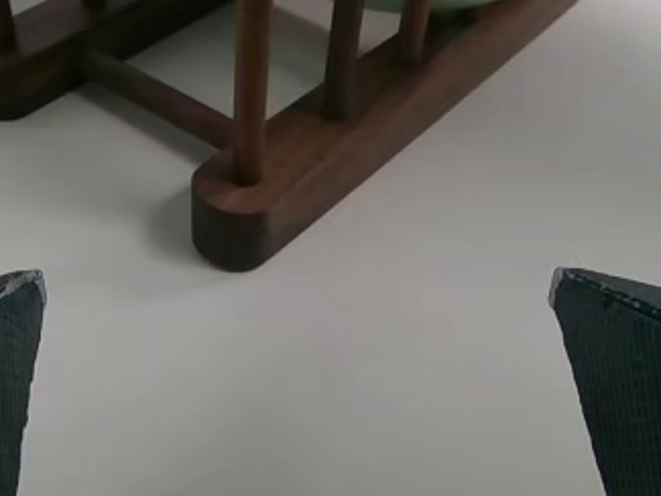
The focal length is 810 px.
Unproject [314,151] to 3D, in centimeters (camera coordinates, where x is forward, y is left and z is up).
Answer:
(20.9, 0.5, 2.5)

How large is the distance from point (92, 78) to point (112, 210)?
56mm

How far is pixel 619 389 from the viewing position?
0.093m

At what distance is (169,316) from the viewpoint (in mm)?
185

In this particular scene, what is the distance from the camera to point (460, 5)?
0.253 meters

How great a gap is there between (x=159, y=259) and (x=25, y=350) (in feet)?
0.349

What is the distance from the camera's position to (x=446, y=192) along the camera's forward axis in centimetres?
23.3

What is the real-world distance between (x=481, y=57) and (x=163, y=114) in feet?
0.350

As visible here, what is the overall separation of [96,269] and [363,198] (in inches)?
3.00

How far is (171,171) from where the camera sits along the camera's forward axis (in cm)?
22.4

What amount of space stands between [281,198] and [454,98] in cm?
9.1

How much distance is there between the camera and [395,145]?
23.9 centimetres

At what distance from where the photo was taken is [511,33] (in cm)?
28.3

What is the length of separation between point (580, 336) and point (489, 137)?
0.160 meters

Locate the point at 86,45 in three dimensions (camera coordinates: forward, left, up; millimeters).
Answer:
(245, 77, 64)

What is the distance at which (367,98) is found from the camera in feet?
0.750

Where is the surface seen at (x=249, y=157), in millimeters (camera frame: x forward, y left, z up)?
(189, 19, 21)

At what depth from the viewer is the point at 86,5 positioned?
0.834 feet
